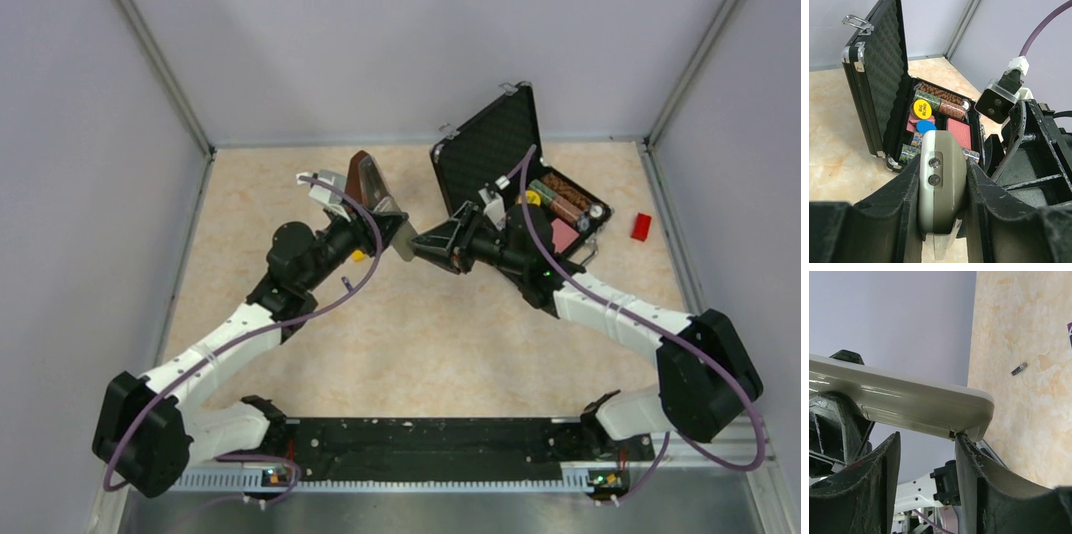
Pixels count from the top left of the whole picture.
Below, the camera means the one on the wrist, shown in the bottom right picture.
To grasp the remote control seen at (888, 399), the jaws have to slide left.
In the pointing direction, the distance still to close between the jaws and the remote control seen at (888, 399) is 1 cm.
